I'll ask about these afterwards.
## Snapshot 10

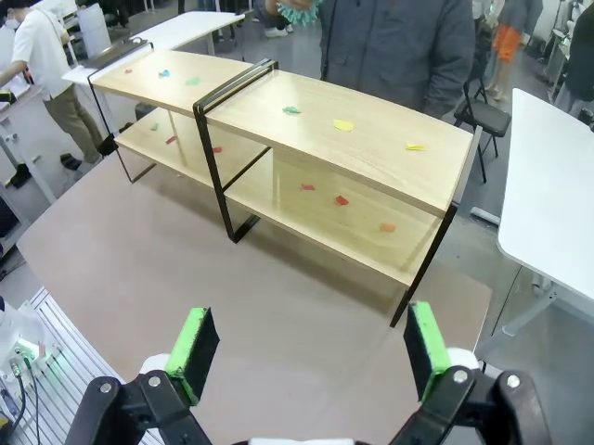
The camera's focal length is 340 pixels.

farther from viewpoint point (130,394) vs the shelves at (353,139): The shelves at (353,139)
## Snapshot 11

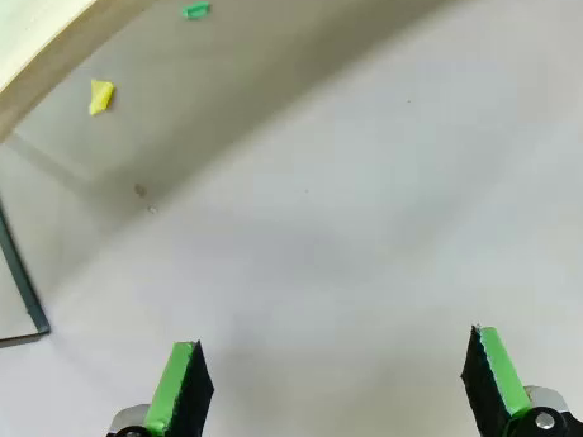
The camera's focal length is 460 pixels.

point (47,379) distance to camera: 26.7 centimeters
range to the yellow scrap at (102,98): 27.2 centimeters
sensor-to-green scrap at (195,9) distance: 26.8 centimeters
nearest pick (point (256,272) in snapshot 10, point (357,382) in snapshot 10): Point (357,382) in snapshot 10
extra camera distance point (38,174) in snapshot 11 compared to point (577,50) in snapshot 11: 6.2 centimeters
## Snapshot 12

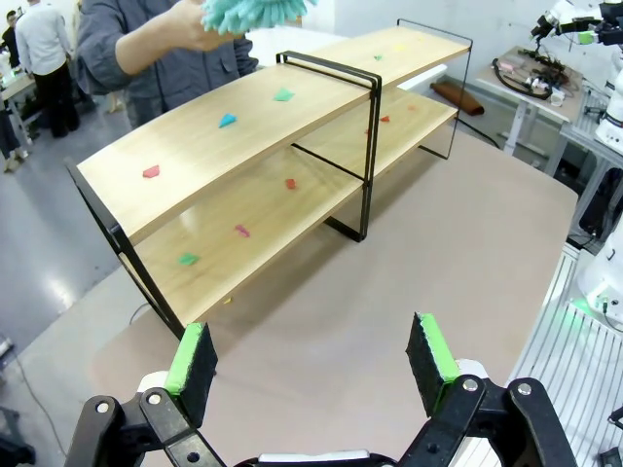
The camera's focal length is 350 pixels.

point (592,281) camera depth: 73.4 centimeters
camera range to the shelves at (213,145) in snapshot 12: 39.9 centimeters
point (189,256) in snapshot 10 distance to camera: 75.2 centimeters
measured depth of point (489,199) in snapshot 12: 83.1 centimeters
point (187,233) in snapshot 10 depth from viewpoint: 79.4 centimeters
